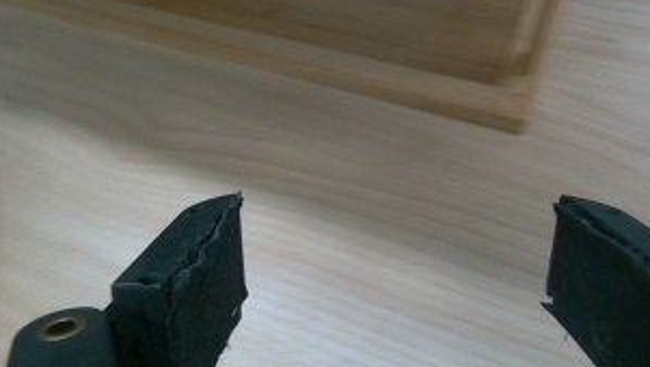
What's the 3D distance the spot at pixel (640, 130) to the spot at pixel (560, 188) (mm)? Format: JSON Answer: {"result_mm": 60}
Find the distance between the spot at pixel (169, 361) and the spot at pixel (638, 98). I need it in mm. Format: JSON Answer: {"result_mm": 261}
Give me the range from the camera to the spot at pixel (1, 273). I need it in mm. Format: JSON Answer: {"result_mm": 206}
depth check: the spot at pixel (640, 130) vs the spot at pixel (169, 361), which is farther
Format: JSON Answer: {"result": "spot at pixel (640, 130)"}
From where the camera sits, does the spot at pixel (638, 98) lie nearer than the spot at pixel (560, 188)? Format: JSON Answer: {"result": false}
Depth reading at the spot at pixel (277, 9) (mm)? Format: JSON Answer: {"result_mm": 310}
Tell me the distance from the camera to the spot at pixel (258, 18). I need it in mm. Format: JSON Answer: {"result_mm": 306}
